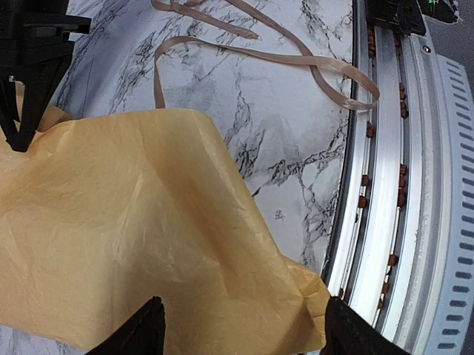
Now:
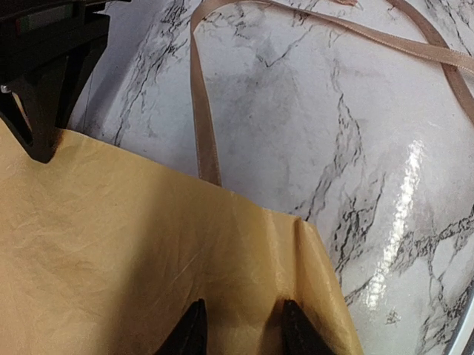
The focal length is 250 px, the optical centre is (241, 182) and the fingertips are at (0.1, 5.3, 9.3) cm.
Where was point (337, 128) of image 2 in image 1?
[236, 109]
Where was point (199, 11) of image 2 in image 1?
[160, 48]
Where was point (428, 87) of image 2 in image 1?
[297, 81]
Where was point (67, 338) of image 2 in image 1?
[56, 248]
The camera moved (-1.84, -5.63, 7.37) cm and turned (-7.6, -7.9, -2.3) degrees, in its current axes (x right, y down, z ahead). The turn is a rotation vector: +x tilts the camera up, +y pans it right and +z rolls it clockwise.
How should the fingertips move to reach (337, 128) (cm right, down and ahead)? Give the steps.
In image 1: (236, 109)
Lens distortion: too large to triangulate
Estimated depth ~ 10.3 cm
Right of the camera ~ 4.2 cm
Down from the camera ~ -2.4 cm
From the fingertips = (right, down, depth) - fingertips = (4.2, -2.4, 10.3) - (0.1, 5.3, 9.3) = (4.1, -7.7, 1.0) cm
If I closed now, would that point be between the fingertips? no
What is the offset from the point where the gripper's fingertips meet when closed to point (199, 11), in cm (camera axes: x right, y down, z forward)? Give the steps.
In image 1: (160, 48)
Lens distortion: too large to triangulate
Estimated depth ~ 14.0 cm
Right of the camera ~ -2.8 cm
Down from the camera ~ -11.5 cm
From the fingertips = (right, down, depth) - fingertips = (-2.8, -11.5, 14.0) - (0.1, 5.3, 9.3) = (-2.9, -16.8, 4.7) cm
If I closed now, would that point be between the fingertips? no
